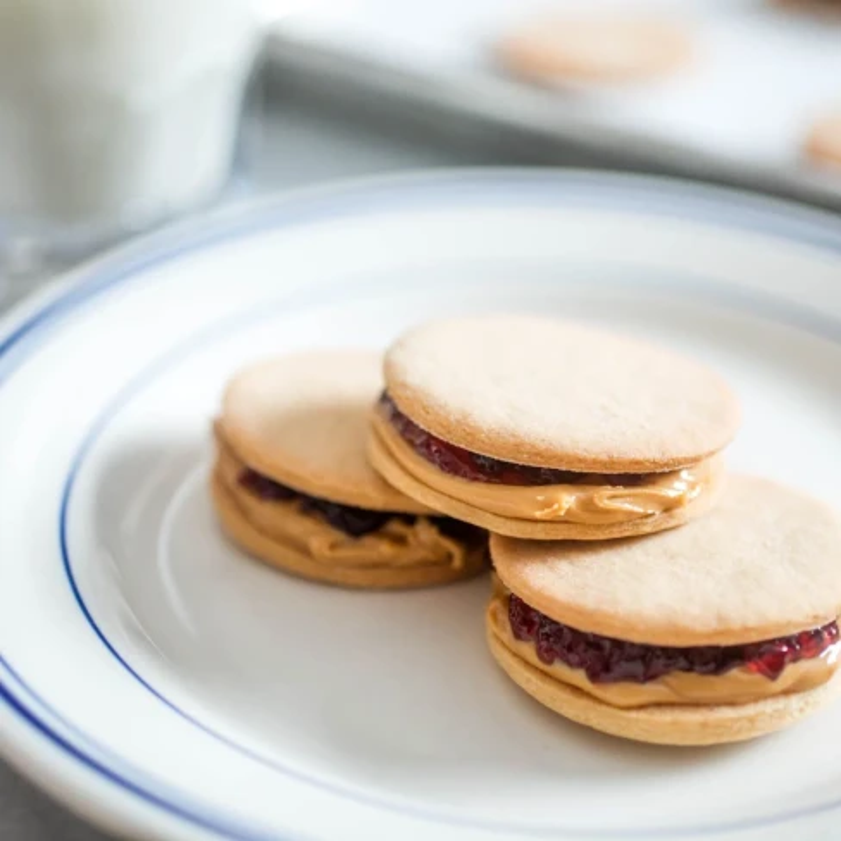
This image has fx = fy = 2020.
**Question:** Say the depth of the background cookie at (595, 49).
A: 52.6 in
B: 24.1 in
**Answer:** B: 24.1 in

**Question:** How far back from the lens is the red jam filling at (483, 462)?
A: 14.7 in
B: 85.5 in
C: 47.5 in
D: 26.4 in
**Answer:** A: 14.7 in

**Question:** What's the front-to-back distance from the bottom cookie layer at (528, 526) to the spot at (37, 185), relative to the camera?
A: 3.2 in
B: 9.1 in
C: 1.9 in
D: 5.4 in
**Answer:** D: 5.4 in

